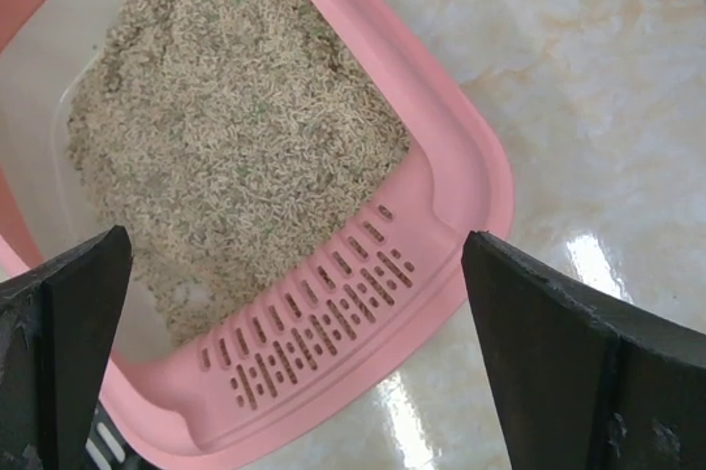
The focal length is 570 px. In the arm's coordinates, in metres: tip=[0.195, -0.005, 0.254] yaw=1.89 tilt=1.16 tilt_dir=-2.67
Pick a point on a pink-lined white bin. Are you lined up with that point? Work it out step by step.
Pink-lined white bin: pixel (211, 401)
Spot straight below the gripper: (398, 281)
Offset right in the image ≈ -0.104 m
Offset up in the image ≈ -0.064 m
Image right, in the arm's axes = (cos(yaw), sin(yaw)) = (cos(1.89), sin(1.89)) = (-0.314, 0.949)
Image up, in the arm's axes = (-sin(yaw), cos(yaw)) = (-0.949, -0.314)
Move = offset right * image right + offset up * image up = -0.104 * (-0.314, 0.949) + (-0.064) * (-0.949, -0.314) = (0.093, -0.079) m
New position = tip + move = (0.195, -0.005) + (0.093, -0.079) = (0.288, -0.084) m
Distance to move = sqrt(0.093^2 + (-0.079)^2) = 0.122 m
Lined up (within 0.02 m)? 0.122 >= 0.02, so no
